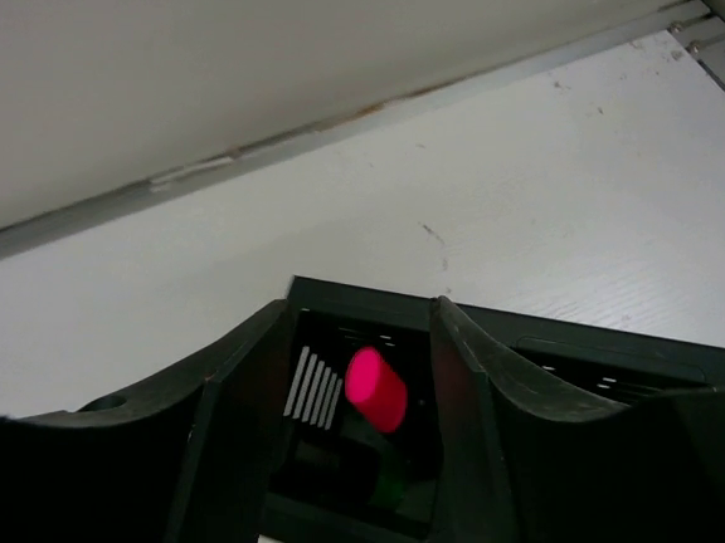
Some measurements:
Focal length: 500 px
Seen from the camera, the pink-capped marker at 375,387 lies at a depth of 8.0 inches.
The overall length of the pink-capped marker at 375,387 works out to 1.4 inches.
